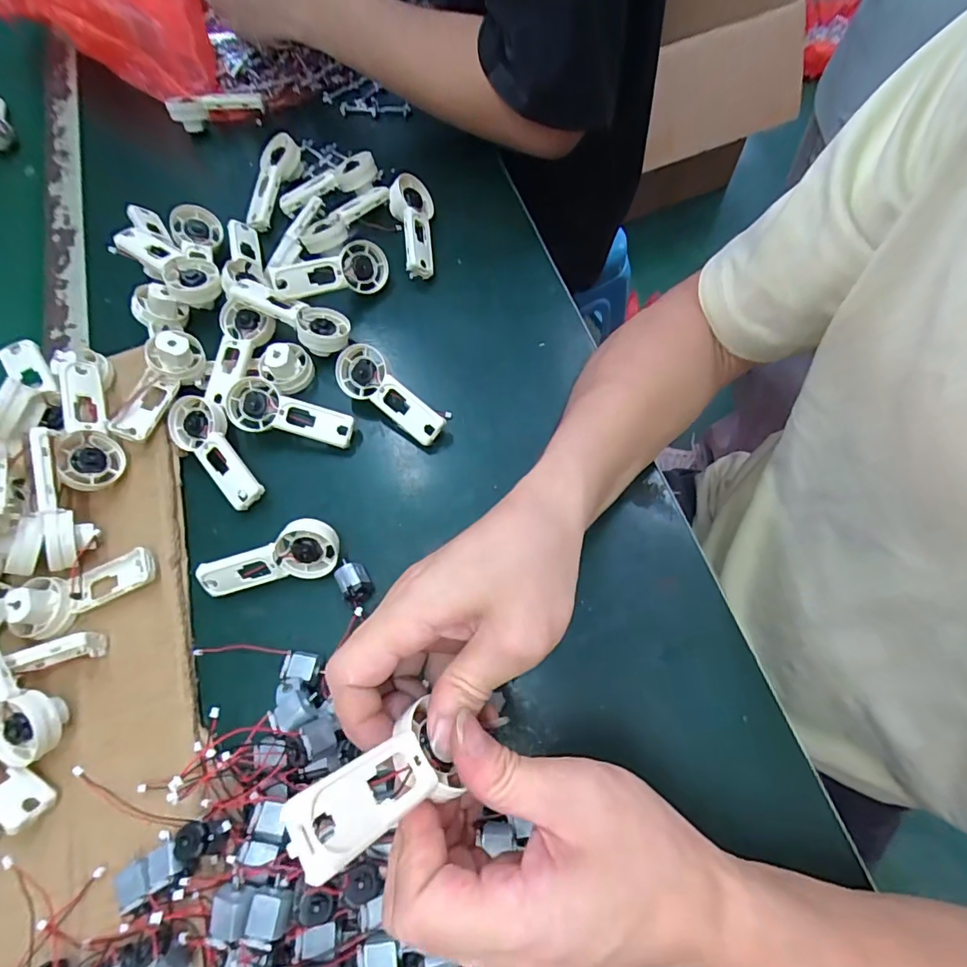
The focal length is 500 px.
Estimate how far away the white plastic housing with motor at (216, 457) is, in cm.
37.0
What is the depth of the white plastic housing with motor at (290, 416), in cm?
37.8
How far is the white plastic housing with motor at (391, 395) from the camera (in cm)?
38.1
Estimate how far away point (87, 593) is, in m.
0.319
